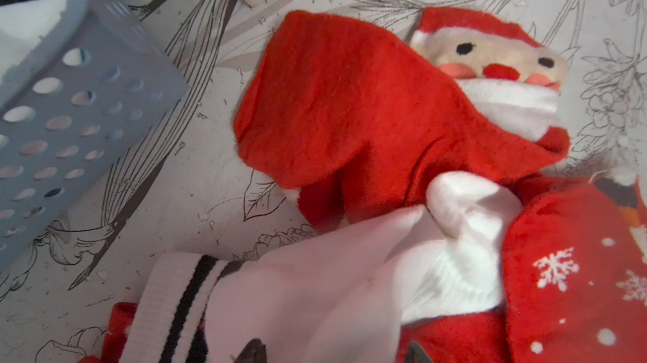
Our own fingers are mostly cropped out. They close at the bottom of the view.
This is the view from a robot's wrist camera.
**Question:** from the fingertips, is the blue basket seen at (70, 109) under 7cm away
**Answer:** no

